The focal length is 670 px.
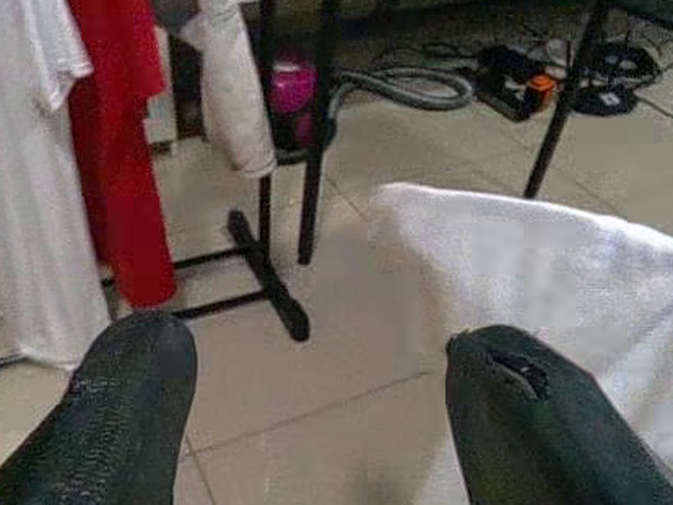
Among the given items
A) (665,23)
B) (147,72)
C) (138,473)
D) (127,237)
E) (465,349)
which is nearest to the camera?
(138,473)

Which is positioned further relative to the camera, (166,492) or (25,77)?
(25,77)

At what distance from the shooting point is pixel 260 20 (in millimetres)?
979

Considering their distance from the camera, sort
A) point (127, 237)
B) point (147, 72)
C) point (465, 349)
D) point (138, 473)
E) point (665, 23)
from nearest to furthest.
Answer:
point (138, 473)
point (465, 349)
point (665, 23)
point (147, 72)
point (127, 237)

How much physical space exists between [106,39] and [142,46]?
0.043 m

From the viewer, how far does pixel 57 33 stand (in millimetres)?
713

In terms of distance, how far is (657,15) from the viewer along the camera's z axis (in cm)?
51.7

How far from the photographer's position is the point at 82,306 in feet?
3.231

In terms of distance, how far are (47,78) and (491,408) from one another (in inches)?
30.04

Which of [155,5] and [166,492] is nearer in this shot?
[166,492]

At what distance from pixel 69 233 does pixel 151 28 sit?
1.107ft

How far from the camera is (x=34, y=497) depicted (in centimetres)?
5.6

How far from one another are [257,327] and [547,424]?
1.087 m

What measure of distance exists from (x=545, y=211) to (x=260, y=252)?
3.307ft

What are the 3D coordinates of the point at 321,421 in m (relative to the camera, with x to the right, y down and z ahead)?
(-0.025, 0.258, 1.000)

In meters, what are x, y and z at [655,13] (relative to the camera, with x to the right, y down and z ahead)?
(0.229, -0.172, 0.517)

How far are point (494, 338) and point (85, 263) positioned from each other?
0.929 metres

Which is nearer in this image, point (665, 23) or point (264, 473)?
point (665, 23)

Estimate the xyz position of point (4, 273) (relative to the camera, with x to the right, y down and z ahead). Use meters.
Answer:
(-0.508, 0.031, 0.967)

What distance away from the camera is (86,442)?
6.3 cm

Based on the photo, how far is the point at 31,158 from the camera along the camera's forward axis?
0.821m

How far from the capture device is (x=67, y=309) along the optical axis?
976 millimetres

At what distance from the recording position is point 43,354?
1024mm
